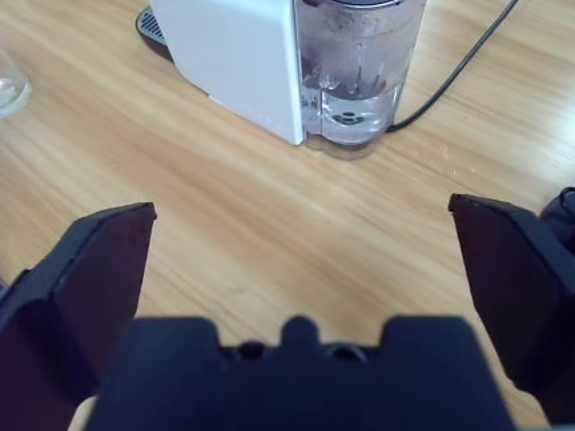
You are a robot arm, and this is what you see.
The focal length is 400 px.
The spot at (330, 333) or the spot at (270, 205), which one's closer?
The spot at (330, 333).
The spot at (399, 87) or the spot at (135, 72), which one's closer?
The spot at (399, 87).
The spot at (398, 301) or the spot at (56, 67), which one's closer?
The spot at (398, 301).
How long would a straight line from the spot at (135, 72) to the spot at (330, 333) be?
Approx. 14.8 in.
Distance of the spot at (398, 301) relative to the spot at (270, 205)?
Approx. 5.7 in.
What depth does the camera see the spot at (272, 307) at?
Approx. 13.0 in.
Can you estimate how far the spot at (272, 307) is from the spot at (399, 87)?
Approx. 8.7 in.
